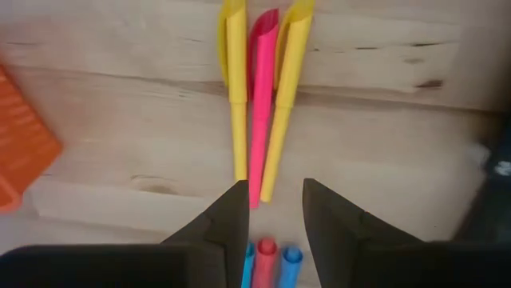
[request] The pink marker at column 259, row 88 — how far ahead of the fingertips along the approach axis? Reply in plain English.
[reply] Moving straight along its axis, the tool tip reaches the level of the pink marker at column 259, row 88 after 66 millimeters.
